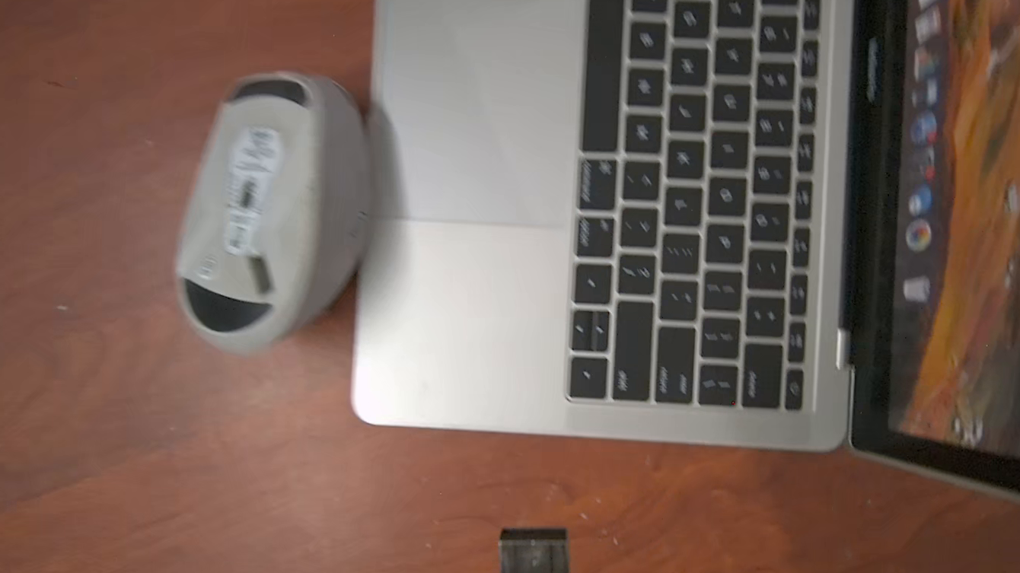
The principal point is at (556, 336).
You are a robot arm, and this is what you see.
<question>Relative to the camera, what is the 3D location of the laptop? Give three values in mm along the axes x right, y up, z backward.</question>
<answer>[-32, 2, -225]</answer>
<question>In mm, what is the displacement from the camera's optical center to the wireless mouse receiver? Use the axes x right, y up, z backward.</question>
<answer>[-1, -37, -86]</answer>
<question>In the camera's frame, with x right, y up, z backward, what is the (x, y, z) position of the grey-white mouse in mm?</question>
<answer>[-97, 39, -188]</answer>
